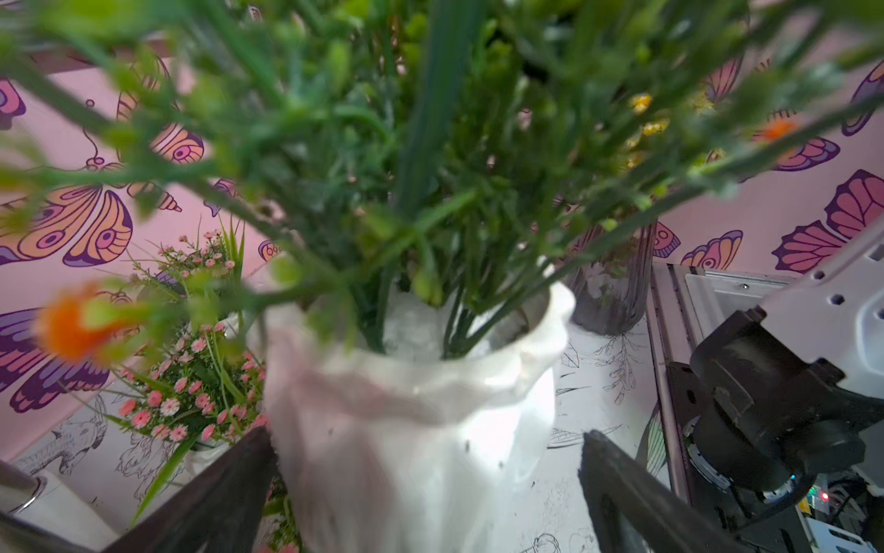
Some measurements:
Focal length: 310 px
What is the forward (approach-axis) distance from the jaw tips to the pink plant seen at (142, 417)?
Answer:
Approx. 86 mm
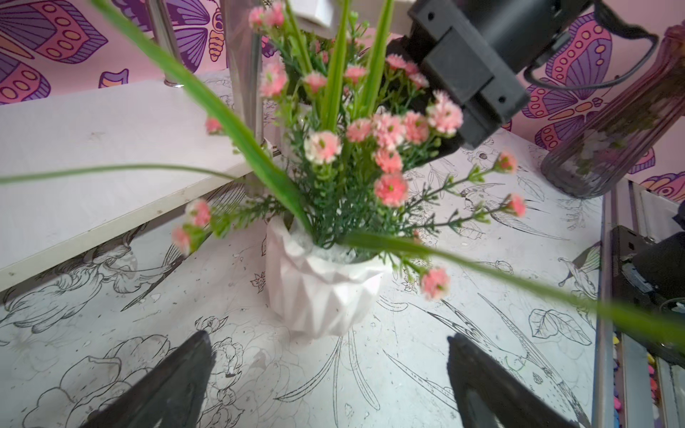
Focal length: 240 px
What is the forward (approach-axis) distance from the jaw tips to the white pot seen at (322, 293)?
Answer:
Approx. 49 mm
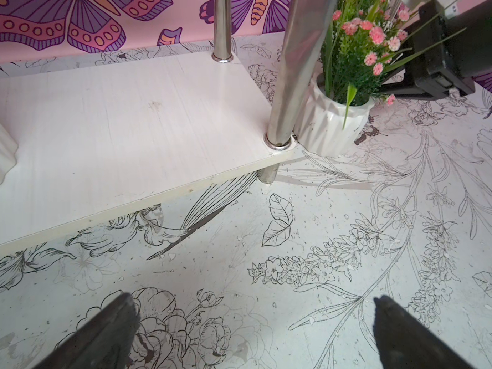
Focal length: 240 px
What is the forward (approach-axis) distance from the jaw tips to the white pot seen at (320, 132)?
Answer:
Approx. 238 mm
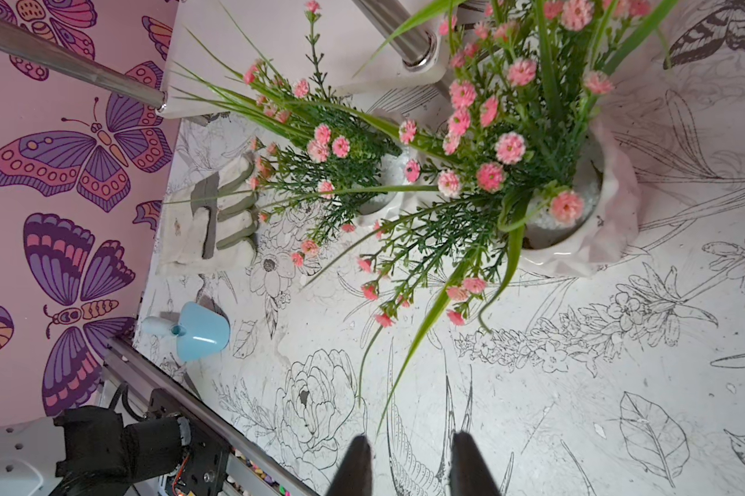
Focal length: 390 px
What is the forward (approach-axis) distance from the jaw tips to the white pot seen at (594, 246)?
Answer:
Approx. 126 mm
